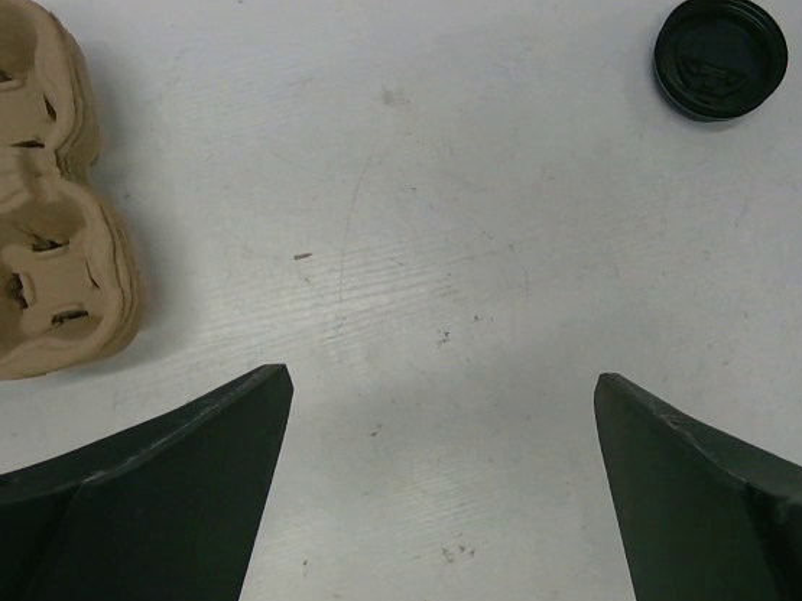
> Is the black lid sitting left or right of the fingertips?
Right.
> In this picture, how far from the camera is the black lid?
About 41.5 cm.
